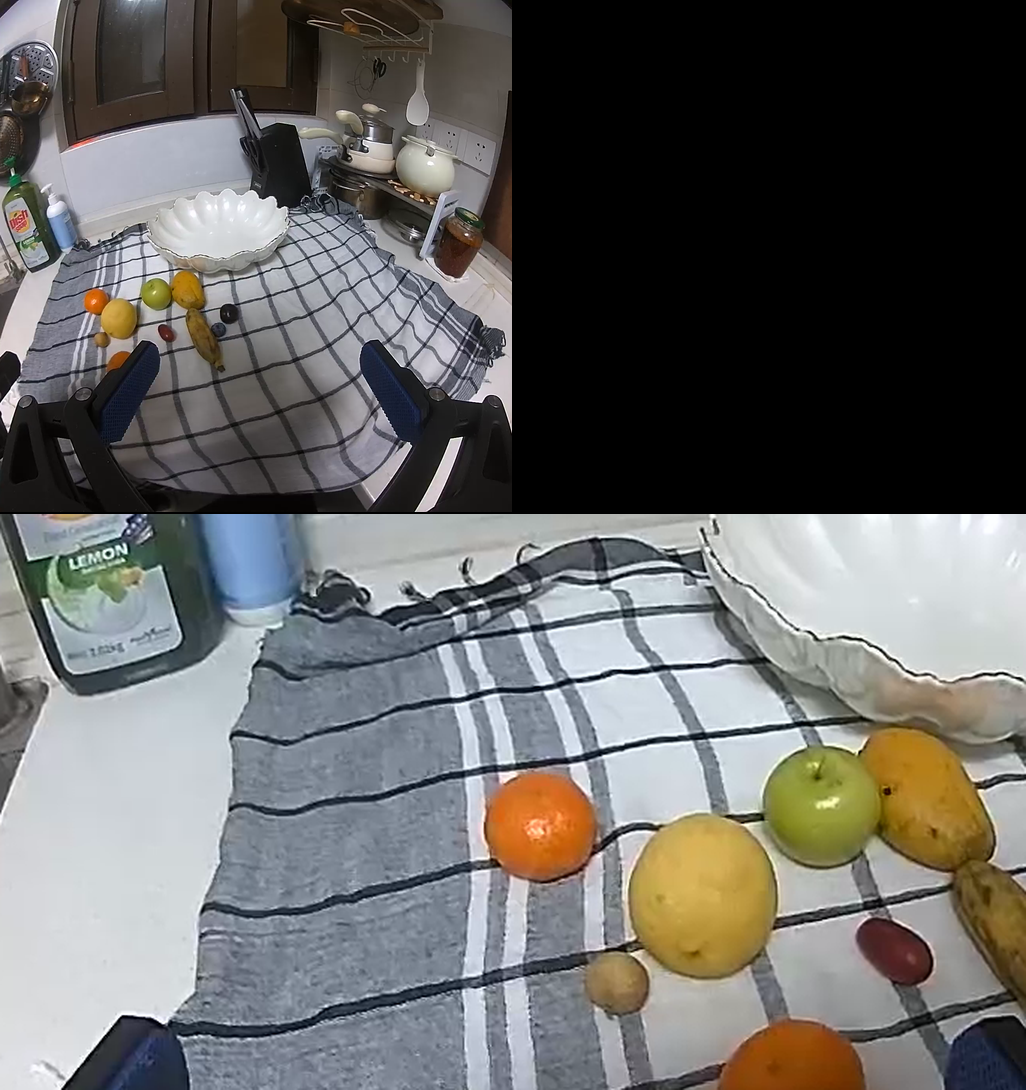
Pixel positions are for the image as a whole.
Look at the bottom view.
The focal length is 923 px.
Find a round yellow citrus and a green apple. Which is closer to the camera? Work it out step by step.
Round yellow citrus: at (704, 894), depth ≈ 30.8 cm
Green apple: at (821, 805), depth ≈ 35.5 cm
Depths: 30.8 < 35.5
Closer: round yellow citrus
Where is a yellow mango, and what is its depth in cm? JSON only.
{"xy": [929, 797], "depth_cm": 36.2}
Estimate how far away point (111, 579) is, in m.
0.48
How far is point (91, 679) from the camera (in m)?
0.51
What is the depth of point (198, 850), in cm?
40.9
